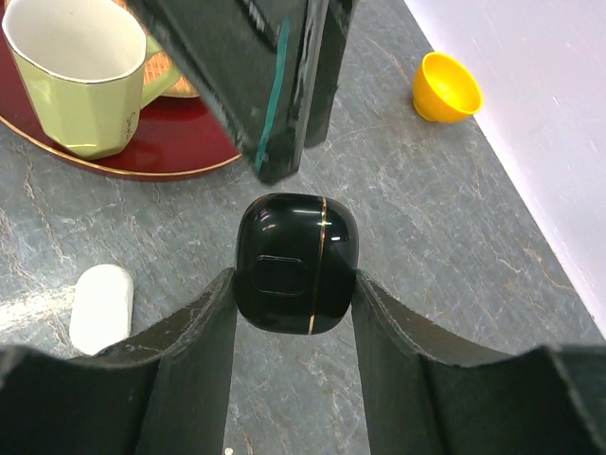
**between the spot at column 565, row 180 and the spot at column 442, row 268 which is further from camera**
The spot at column 565, row 180

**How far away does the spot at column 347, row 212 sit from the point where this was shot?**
About 13.5 cm

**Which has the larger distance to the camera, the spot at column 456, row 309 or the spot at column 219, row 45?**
The spot at column 456, row 309

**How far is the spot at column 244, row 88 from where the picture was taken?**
About 9.6 cm

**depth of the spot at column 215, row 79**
About 9.6 cm

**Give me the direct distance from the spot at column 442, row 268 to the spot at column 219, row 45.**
About 42.6 cm

